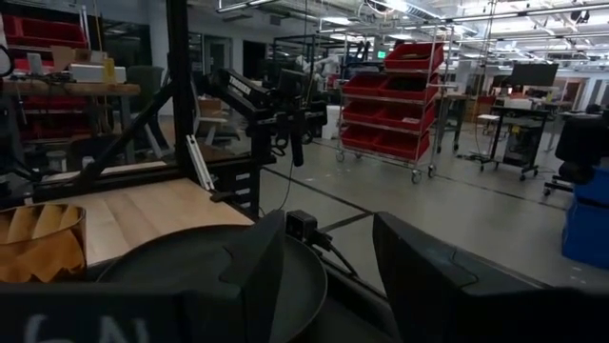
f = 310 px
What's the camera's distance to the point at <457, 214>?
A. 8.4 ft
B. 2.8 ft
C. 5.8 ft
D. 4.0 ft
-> A.
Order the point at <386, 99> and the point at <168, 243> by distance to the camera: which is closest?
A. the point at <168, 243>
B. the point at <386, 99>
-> A.
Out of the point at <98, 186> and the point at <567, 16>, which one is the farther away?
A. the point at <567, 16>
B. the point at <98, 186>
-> A.
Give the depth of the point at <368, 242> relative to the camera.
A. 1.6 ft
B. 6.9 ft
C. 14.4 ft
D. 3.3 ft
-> B.
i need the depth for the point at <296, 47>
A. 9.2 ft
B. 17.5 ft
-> B.
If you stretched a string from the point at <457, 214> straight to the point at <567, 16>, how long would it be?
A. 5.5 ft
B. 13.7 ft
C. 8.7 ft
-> B.
